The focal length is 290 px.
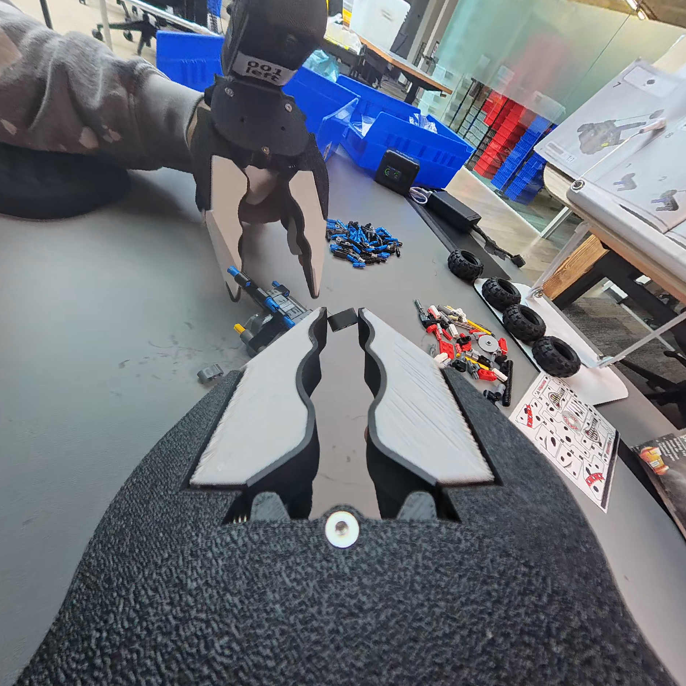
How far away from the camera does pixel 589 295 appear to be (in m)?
2.826

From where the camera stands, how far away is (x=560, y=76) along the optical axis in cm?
343.9

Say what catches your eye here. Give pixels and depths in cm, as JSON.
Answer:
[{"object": "stand", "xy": [637, 239], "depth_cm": 29.6}]

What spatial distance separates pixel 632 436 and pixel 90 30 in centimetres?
415.4

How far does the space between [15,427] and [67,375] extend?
34 millimetres

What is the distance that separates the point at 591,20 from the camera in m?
3.136

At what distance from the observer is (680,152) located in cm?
28.9

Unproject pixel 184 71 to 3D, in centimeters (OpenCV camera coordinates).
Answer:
(-20.9, -35.9, 38.6)

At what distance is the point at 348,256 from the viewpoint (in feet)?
1.201

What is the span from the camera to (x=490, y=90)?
168.74 inches

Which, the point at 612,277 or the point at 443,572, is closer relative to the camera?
the point at 443,572

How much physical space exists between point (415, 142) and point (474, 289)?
37.9 cm

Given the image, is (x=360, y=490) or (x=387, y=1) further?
(x=387, y=1)

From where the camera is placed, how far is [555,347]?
1.233 feet

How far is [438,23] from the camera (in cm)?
476.3

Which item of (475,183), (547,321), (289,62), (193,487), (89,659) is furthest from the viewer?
(475,183)

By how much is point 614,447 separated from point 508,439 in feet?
1.209

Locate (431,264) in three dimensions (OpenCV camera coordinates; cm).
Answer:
(13.5, -11.9, 44.5)
